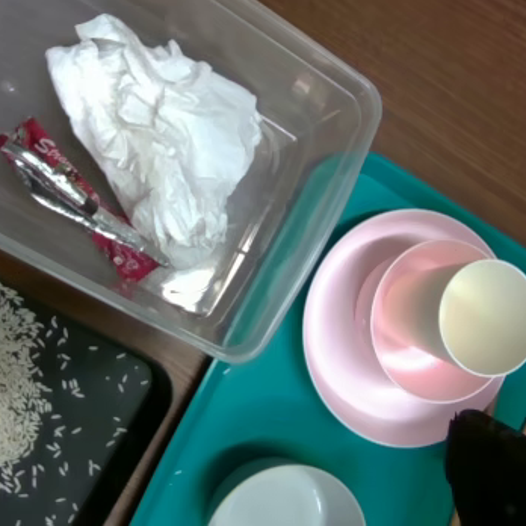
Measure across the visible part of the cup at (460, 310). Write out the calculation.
True size ≈ 6.9 cm
Opposite edges: (439, 357), (483, 261)
Size in the image = √((483 - 439)² + (357 - 261)²) = 106 px
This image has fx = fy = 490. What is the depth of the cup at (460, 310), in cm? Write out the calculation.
Depth = focal length · true size / size in the image = 490 · 6.9 / 106 = 31.9 cm
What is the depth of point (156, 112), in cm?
32.2
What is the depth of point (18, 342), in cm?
34.3
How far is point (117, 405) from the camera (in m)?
0.356
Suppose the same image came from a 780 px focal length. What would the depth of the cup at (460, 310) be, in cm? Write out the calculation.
Depth = focal length · true size / size in the image = 780 · 6.9 / 106 = 50.8 cm
